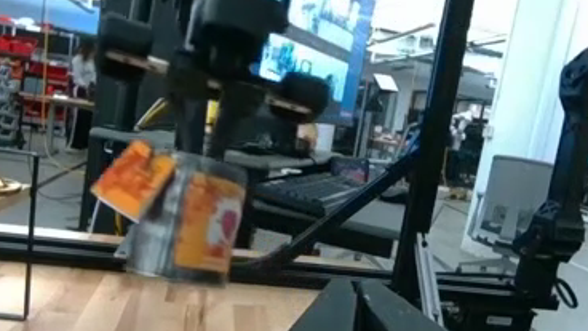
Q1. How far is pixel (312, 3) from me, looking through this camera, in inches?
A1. 50.0 inches.

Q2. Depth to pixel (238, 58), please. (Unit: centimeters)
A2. 40.0 centimeters.

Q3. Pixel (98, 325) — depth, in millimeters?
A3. 472 millimeters.

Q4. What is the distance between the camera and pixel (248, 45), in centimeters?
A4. 40.1 centimeters.

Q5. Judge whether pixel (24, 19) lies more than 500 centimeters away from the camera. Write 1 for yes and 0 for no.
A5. 0

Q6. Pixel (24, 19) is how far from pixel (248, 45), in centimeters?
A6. 386.6 centimeters.

